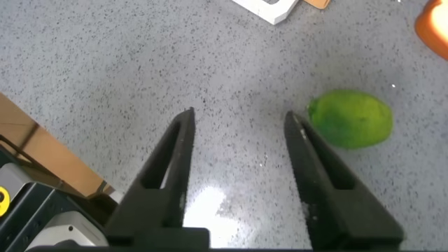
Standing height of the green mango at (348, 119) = 5.8 centimeters.
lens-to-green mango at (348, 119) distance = 22.2 centimeters.
